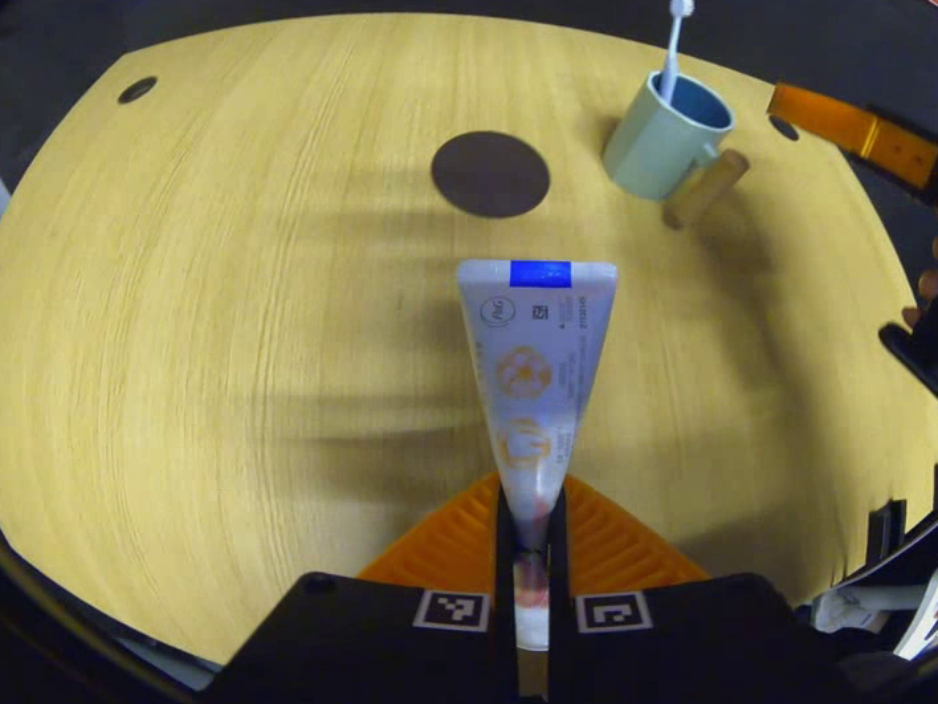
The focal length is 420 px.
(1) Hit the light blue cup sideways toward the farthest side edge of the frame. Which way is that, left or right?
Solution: left
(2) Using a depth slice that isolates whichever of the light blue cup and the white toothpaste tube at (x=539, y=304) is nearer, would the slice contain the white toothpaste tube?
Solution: yes
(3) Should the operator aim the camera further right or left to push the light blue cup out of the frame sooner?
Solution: left
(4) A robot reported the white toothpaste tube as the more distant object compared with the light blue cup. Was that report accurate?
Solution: no
